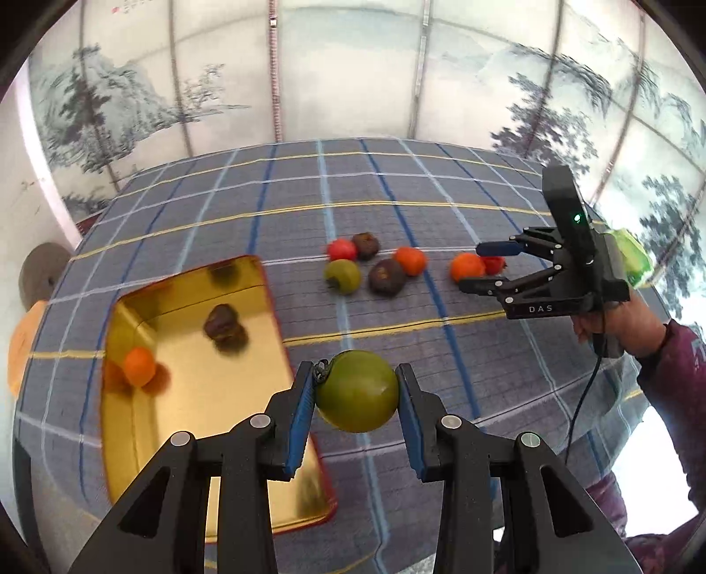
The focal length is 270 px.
how much further is the point at (439,247) than the point at (575,191) from the cam
212 mm
how much further is the point at (321,205) than the point at (268,387) from the cam
170 mm
how much further is the point at (182,107) than the point at (394,307) from the cam
468 mm
depth of the point at (366,527)
146 mm
Calculate the distance from the point at (268,387) to the point at (321,205).
275 mm
What's the 3D distance the point at (182,107) to the point at (439,247)?
1177 mm
